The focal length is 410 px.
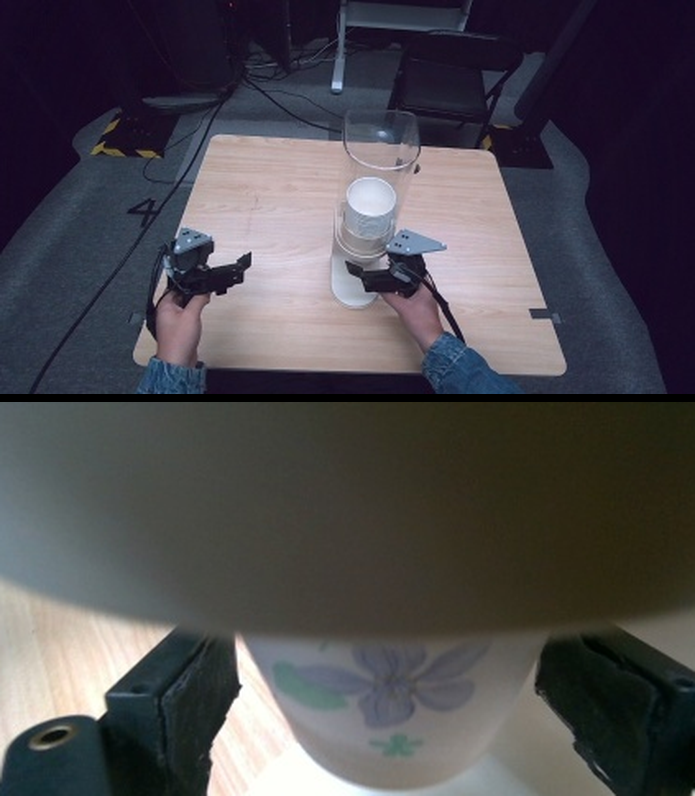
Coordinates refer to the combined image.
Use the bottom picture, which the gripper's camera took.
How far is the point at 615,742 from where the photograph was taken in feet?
0.23

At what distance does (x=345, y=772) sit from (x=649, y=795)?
50 mm

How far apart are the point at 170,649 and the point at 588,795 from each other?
0.427ft

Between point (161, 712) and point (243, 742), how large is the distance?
149mm

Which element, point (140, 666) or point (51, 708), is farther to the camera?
point (51, 708)

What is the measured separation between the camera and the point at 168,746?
6.6cm

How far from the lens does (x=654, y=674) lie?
0.214ft

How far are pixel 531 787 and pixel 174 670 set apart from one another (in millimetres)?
132

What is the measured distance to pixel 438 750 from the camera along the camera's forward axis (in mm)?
68

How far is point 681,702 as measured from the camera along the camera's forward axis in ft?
0.20

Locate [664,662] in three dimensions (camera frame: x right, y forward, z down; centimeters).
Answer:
(5.4, 6.9, 1.1)

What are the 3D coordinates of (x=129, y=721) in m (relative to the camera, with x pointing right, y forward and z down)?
(-0.035, 0.065, 0.019)

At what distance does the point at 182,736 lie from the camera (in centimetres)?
7.0

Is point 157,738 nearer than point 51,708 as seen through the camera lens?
Yes

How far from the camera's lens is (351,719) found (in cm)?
6.3

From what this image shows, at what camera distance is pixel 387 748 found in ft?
0.22

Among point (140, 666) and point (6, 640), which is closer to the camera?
point (140, 666)
